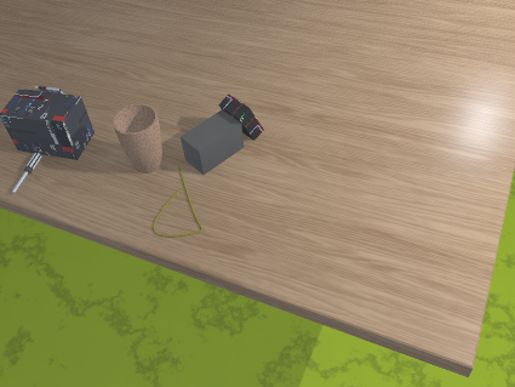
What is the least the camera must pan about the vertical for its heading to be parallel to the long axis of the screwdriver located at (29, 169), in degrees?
18°.

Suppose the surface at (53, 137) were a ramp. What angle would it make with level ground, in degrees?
90°.

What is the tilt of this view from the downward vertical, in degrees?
41°.

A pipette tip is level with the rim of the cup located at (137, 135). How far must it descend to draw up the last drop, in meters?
0.10 metres.

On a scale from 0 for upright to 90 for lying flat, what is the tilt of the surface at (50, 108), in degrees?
90°.

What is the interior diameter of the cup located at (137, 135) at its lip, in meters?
0.07 metres.

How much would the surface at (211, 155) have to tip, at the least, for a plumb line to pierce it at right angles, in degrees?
90°.

